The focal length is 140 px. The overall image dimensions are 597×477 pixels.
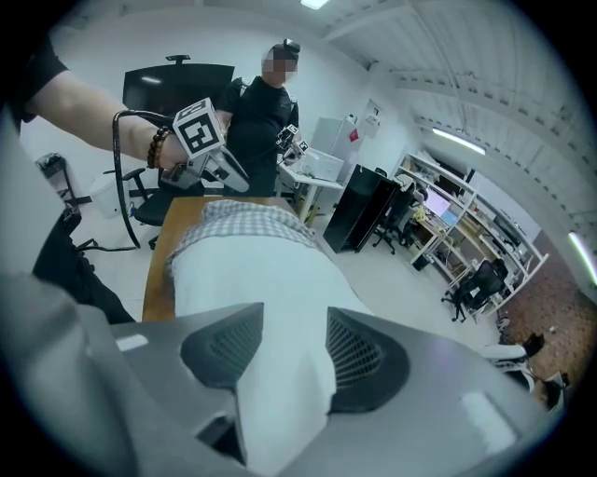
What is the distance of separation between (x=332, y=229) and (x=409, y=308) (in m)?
1.400

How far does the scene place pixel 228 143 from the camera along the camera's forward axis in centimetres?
72.6

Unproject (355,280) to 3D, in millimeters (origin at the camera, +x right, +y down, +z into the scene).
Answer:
(650, 486, 1488)

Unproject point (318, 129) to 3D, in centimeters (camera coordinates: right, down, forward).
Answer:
(31.0, -160.7, 180.6)

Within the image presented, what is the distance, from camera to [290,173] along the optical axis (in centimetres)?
124.5

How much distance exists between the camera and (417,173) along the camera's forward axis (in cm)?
273.3

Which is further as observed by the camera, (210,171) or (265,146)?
(265,146)

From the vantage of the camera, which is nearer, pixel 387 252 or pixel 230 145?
pixel 230 145

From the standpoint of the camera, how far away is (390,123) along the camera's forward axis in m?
2.055

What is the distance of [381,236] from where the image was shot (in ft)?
7.212

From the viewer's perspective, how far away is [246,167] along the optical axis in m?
0.812

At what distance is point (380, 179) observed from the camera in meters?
1.171

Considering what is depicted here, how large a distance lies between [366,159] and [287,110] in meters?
2.319

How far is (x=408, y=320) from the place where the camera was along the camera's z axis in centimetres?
121.2

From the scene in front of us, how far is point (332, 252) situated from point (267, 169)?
1.244m

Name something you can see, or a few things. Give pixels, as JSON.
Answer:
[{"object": "white pillow", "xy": [251, 269]}]

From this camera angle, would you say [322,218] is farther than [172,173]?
Yes

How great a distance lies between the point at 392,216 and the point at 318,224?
1.146 metres
